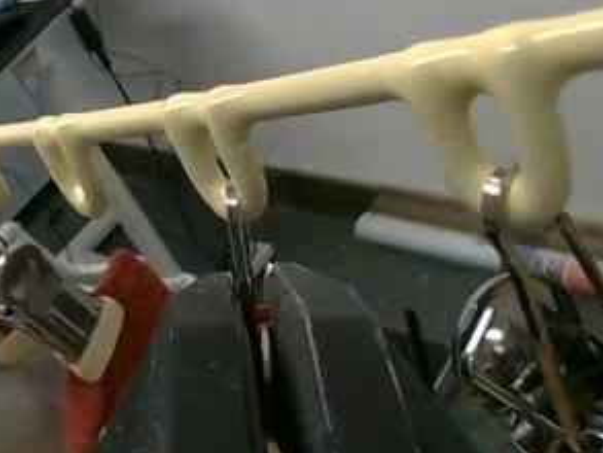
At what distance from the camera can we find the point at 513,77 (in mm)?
75

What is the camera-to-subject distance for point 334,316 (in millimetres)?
82

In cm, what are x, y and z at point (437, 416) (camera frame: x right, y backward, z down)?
(1.1, -7.1, 1.6)

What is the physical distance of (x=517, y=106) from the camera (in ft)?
0.26

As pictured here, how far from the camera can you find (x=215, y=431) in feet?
0.22

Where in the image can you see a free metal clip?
[239, 260]

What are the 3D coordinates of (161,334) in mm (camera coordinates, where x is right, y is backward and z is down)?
(-14, -79, 11)

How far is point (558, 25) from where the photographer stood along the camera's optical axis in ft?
0.23

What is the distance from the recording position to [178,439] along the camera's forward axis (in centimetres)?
6.5

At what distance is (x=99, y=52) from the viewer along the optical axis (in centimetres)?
108.4

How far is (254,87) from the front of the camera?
0.305ft
